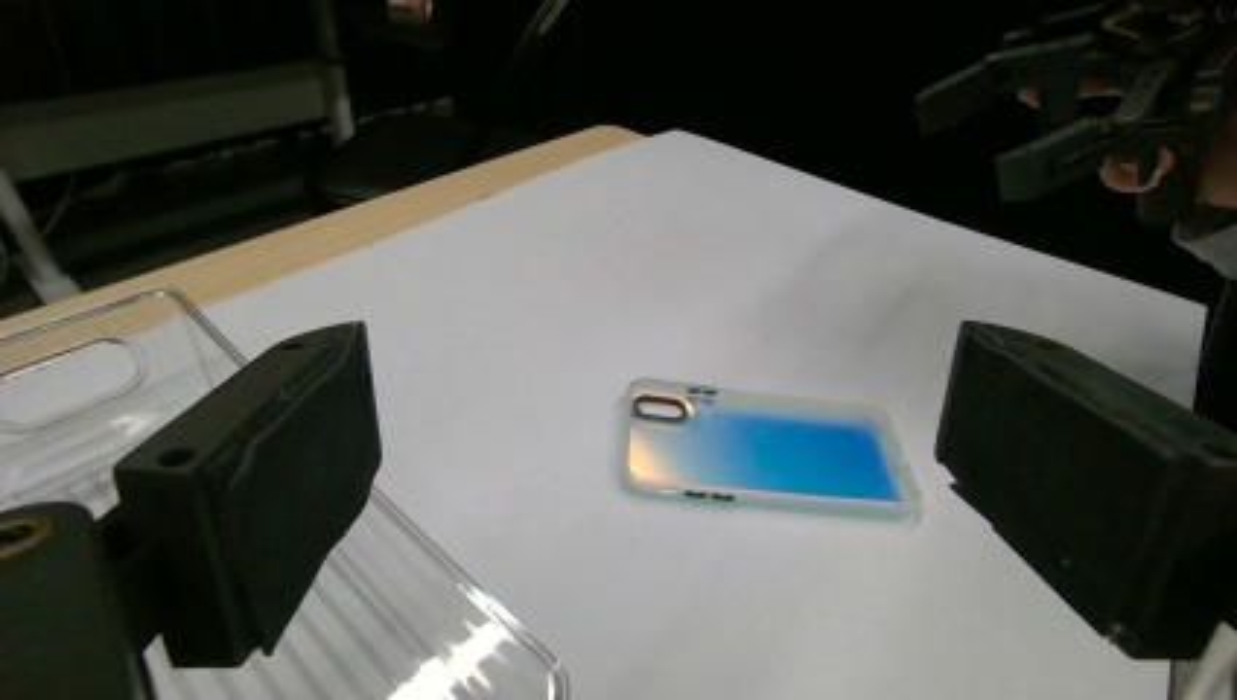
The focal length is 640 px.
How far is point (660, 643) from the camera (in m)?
0.248
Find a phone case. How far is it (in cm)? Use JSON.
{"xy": [727, 444], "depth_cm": 33.5}
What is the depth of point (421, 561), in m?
0.267
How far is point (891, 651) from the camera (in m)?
0.252
